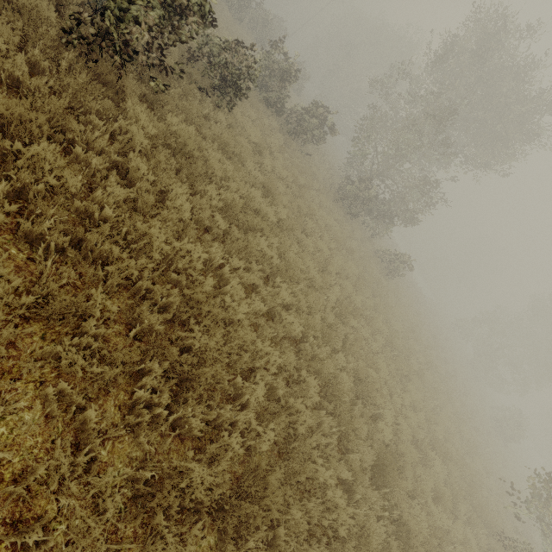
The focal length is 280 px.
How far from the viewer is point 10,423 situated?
8.11 ft

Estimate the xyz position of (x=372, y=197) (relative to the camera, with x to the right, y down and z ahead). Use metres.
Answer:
(6.54, -5.31, 18.77)

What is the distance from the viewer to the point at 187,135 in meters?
6.09

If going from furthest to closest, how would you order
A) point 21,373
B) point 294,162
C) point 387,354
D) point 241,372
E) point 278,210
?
1. point 294,162
2. point 387,354
3. point 278,210
4. point 241,372
5. point 21,373

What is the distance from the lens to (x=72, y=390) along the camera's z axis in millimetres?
2758

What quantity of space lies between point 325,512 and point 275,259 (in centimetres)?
512

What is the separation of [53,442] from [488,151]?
2496cm

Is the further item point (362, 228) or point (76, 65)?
point (362, 228)

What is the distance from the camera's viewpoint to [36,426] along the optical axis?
102 inches

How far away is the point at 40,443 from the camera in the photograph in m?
2.56

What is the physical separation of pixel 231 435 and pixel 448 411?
48.7 feet

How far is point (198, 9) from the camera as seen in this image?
5.96 m

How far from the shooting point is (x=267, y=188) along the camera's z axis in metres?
9.15

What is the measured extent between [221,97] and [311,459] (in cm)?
1095

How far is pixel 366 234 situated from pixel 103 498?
74.6ft

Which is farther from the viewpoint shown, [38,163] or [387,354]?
[387,354]

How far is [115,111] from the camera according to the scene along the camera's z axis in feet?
17.1

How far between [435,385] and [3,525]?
687 inches

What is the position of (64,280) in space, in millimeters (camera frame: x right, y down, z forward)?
(-2387, 53, 3111)

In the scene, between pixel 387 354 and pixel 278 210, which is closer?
pixel 278 210

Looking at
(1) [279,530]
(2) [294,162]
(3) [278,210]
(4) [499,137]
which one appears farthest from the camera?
(4) [499,137]
